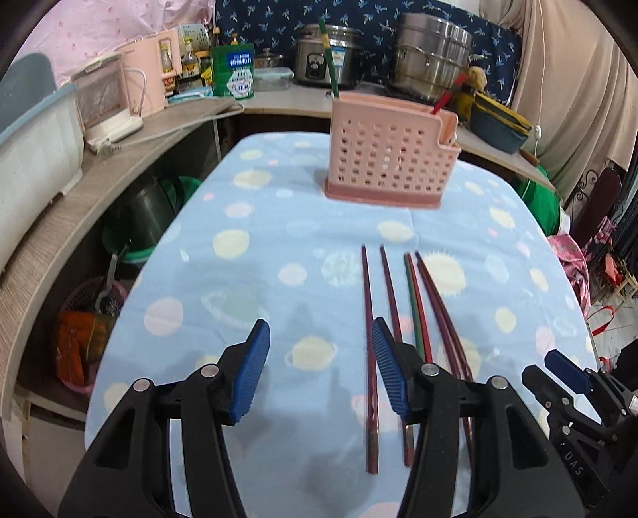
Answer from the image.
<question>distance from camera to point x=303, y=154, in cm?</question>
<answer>44 centimeters</answer>
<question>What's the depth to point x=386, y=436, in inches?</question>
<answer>6 inches</answer>
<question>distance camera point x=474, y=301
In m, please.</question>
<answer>0.24 meters</answer>
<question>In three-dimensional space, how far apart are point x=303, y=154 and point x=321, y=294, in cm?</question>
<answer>31 centimeters</answer>
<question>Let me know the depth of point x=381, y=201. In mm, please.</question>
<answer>344 millimeters</answer>
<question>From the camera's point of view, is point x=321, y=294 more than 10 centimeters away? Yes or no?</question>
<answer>Yes</answer>
